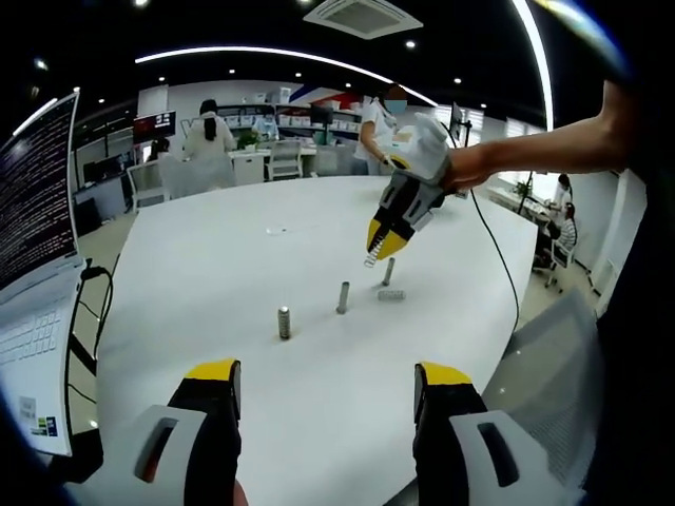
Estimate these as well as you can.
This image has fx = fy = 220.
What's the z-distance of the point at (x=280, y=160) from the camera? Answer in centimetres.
282.3 centimetres
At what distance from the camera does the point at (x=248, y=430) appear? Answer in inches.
7.2 inches
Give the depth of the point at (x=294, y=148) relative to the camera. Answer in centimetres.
283.2 centimetres
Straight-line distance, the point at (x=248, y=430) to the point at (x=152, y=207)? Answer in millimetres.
1049 millimetres
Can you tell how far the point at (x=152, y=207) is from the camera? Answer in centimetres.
76.8 centimetres
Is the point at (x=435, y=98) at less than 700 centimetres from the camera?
yes
